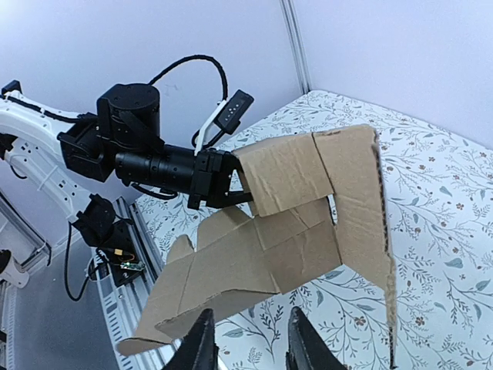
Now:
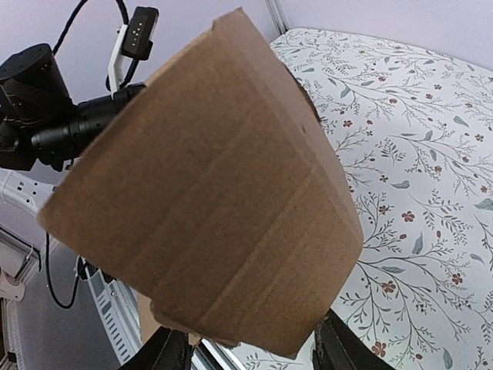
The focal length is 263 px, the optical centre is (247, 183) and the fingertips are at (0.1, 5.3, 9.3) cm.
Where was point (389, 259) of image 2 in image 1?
[363, 299]
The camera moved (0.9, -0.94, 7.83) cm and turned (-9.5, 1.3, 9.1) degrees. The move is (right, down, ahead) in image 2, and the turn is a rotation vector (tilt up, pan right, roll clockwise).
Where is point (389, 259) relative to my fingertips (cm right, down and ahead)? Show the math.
In image 1: (363, 299)
Lens distortion: too large to triangulate
Depth by eye ≈ 27.8 cm
Right of the camera ≈ 17.2 cm
Down from the camera ≈ 9.2 cm
From the fingertips = (right, down, depth) - fingertips = (17.2, 9.2, 27.8) - (0.1, 5.3, 9.3) = (17.1, 3.9, 18.5) cm
If I closed now, would that point be between the fingertips? no
